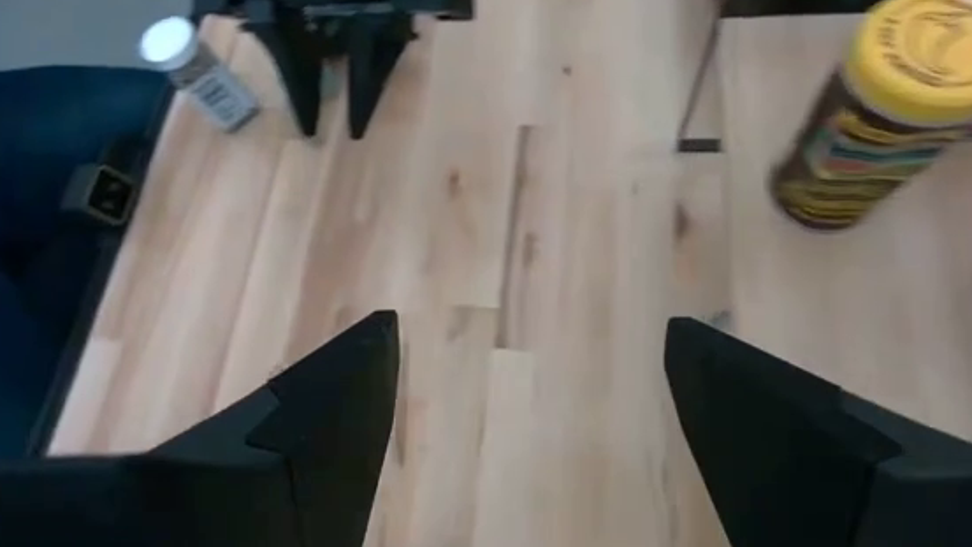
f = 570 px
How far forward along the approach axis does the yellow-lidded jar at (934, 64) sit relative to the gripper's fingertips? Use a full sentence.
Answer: Looking down the gripper's axis, the fingertips are behind the yellow-lidded jar at (934, 64) by 9.8 centimetres.
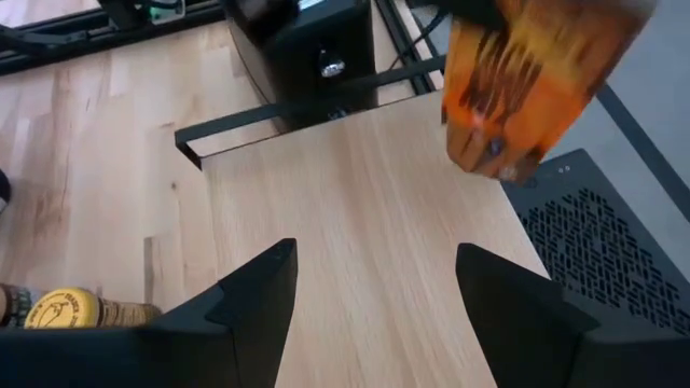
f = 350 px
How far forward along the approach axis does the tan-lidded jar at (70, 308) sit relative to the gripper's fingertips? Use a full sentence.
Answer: Looking down the gripper's axis, the fingertips are behind the tan-lidded jar at (70, 308) by 11.9 centimetres.
